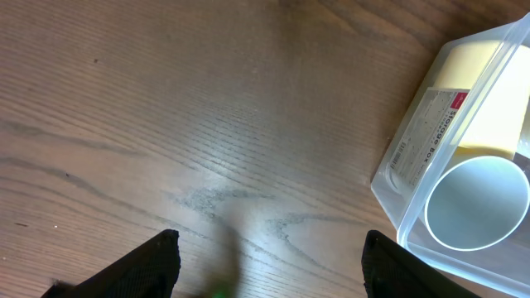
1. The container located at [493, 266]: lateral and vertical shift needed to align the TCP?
0.197 m to the right, 0.120 m down
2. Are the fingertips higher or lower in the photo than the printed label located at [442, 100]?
lower
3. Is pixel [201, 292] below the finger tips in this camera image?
yes
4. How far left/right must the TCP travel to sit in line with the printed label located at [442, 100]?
0.138 m to the right
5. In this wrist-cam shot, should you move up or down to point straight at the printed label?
up
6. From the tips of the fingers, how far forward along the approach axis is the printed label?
0.134 m
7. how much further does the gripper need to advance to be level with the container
0.093 m
